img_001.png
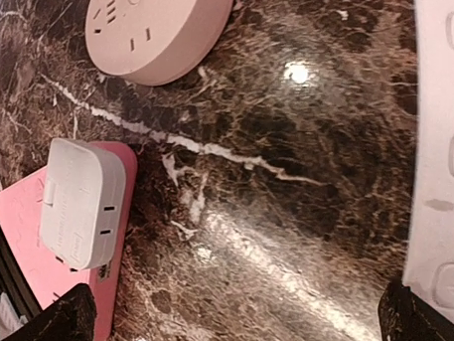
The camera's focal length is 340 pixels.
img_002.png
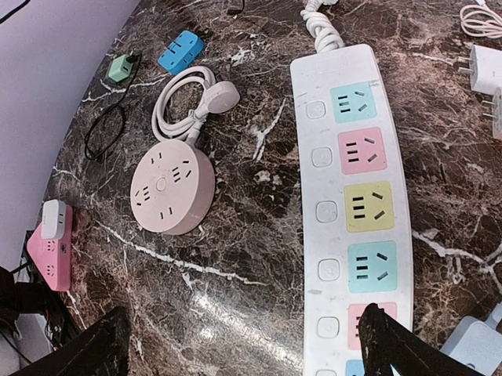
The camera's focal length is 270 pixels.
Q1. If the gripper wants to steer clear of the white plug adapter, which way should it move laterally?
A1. right

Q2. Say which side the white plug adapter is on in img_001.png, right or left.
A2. left

